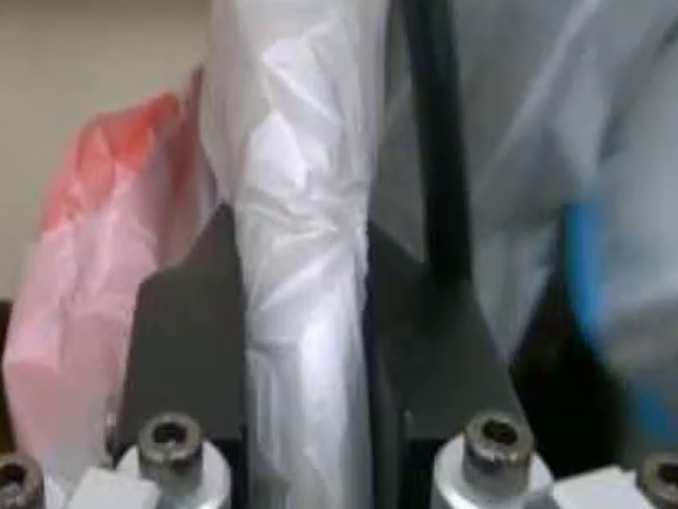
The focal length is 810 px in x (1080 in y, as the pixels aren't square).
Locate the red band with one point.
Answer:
[110,242]

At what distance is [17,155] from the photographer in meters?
0.400

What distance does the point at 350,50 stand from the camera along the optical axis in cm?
12.0

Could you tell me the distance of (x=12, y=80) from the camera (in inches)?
15.22

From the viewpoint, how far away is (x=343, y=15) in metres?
0.121

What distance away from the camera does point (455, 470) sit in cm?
9.3

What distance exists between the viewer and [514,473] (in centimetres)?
9.2

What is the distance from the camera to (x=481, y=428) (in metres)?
0.095

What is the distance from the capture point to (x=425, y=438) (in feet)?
0.311

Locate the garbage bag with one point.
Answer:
(315, 309)
